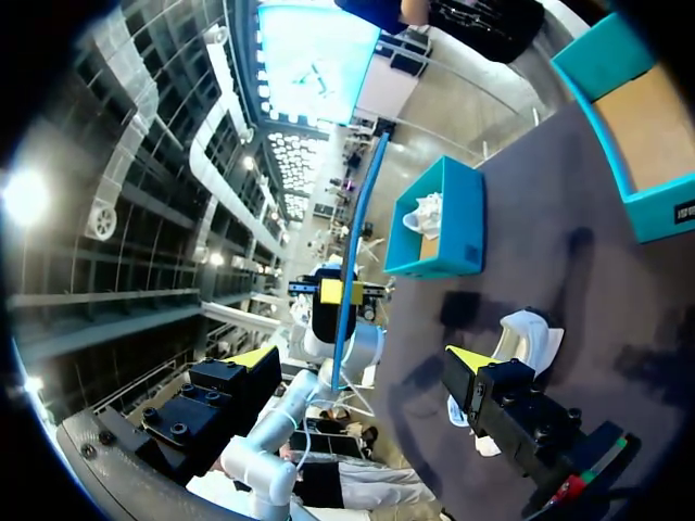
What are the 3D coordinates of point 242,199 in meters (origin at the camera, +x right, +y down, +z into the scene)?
(-3.739, -2.113, 6.206)

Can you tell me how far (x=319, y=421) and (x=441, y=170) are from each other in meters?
3.903

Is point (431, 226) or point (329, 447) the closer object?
point (431, 226)

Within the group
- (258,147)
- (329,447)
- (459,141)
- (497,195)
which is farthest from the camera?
(258,147)

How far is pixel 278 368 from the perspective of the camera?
101 mm

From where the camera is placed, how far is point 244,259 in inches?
270.21

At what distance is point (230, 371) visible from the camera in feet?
0.225

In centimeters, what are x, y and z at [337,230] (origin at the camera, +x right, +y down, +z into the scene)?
(-76.9, -109.0, 677.7)

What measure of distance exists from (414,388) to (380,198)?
4.758 m

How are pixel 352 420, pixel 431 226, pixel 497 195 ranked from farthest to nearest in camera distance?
pixel 352 420 → pixel 431 226 → pixel 497 195

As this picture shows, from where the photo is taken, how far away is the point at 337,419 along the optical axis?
3386 mm

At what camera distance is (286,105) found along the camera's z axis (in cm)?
134.1

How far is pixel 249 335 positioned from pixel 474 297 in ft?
24.715

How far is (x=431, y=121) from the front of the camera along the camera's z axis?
9.745 feet

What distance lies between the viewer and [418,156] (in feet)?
10.808

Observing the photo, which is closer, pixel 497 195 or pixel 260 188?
pixel 497 195

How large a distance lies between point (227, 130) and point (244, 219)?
2837 millimetres

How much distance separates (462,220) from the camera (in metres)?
0.525

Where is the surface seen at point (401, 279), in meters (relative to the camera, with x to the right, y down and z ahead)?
(0.176, 0.057, 1.041)

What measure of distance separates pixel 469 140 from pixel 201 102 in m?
5.051

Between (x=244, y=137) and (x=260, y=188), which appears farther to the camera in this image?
(x=260, y=188)

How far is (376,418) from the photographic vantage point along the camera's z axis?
2.973 feet

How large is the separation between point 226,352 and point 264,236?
4.063 m
